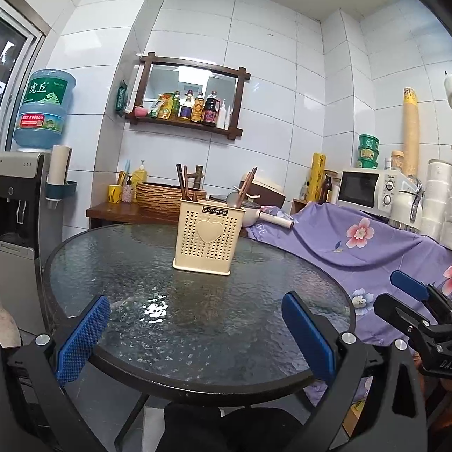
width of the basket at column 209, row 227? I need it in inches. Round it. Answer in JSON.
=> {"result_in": 5}
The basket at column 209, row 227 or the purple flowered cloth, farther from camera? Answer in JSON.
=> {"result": "purple flowered cloth"}
